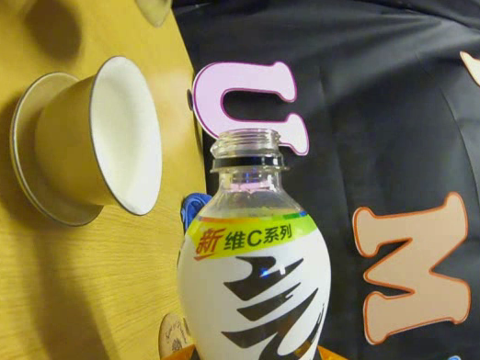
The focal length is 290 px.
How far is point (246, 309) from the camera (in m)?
0.09
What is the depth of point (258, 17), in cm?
60.7
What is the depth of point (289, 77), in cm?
65.3
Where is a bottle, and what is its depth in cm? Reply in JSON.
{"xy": [252, 264], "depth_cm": 8.8}
